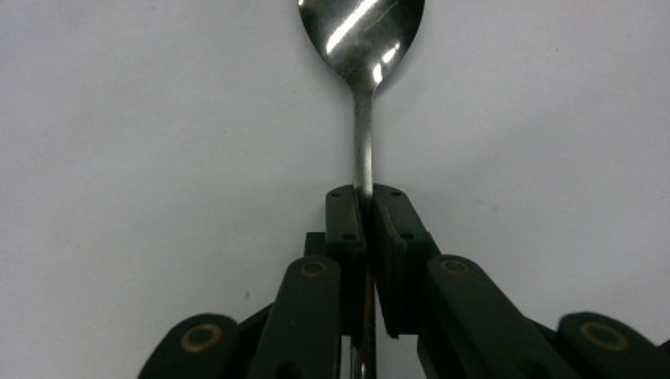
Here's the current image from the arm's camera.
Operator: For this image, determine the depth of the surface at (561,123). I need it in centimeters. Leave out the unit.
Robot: 10.8
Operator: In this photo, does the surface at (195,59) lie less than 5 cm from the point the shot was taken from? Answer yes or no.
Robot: no
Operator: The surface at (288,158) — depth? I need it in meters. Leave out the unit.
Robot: 0.108
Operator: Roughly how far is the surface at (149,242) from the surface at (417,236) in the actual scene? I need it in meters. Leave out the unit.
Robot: 0.086
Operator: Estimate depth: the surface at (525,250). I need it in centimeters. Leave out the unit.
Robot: 11.2
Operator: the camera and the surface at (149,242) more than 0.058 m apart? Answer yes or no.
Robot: yes
